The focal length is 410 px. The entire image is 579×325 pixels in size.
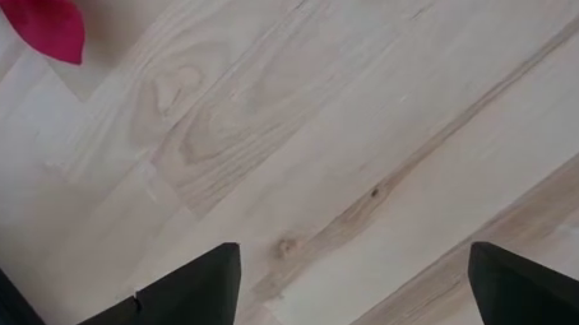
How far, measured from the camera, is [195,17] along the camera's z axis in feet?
0.725

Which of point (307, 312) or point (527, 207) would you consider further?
point (307, 312)

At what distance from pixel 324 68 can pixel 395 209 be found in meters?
0.077

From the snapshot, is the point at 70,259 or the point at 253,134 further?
the point at 70,259

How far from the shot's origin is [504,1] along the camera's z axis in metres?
0.179

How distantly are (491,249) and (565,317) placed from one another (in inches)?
1.17

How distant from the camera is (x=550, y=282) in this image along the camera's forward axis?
0.074 meters

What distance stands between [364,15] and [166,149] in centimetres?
12.4

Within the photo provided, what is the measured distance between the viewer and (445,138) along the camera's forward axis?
0.190 m

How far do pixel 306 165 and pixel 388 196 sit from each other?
0.144 feet

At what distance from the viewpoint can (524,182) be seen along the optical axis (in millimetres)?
181

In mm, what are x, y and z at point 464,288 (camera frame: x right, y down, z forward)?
(85, 61, 191)

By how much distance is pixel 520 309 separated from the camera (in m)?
0.078

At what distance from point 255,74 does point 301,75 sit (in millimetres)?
24

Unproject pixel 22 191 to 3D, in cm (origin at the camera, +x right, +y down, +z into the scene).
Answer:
(-16.2, 1.8, 26.1)

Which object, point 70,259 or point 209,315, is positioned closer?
point 209,315

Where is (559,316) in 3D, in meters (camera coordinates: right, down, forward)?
(0.047, 0.027, 0.067)

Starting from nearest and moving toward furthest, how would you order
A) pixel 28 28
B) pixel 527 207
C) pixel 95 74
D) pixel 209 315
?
pixel 209 315, pixel 527 207, pixel 28 28, pixel 95 74

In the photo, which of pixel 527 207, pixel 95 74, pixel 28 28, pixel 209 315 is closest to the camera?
pixel 209 315

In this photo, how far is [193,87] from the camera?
0.224m

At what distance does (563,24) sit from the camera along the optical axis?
17.3 cm

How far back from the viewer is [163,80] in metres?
0.229

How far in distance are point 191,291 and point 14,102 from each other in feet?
0.780
